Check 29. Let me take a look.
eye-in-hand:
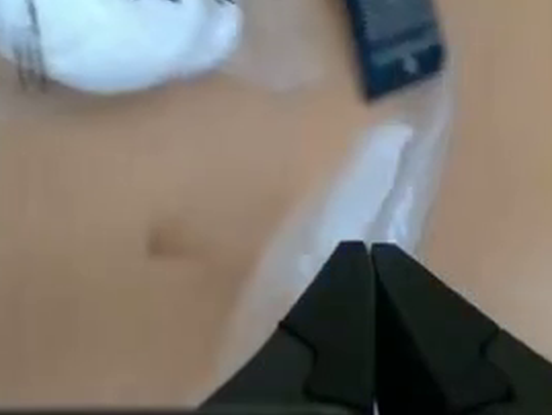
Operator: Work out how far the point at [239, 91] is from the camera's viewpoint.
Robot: About 22.3 centimetres
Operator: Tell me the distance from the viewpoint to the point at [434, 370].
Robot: About 6.8 centimetres
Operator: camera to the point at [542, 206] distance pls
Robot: About 28.4 centimetres
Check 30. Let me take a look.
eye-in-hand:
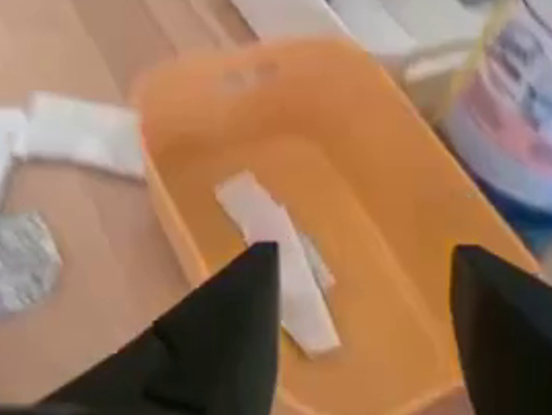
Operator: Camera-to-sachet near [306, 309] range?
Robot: About 34.8 centimetres
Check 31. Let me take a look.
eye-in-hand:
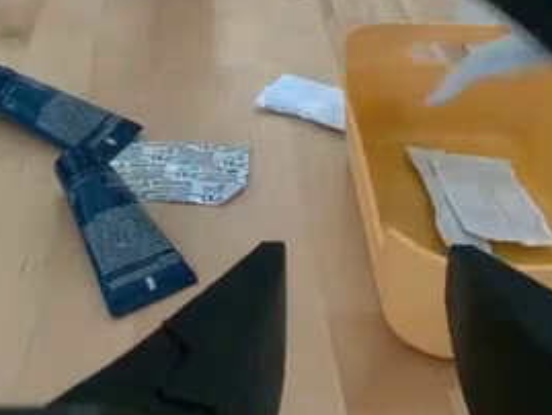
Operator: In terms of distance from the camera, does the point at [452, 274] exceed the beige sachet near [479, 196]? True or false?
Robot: False
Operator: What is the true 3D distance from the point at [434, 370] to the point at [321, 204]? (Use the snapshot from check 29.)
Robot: About 16.8 centimetres
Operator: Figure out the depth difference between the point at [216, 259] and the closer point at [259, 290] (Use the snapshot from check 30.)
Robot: About 28.0 centimetres
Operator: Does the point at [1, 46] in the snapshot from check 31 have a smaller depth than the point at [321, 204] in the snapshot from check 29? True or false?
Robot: False
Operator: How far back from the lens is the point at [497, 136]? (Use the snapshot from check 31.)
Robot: About 43.9 centimetres
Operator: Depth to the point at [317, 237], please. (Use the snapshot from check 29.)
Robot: About 23.3 centimetres
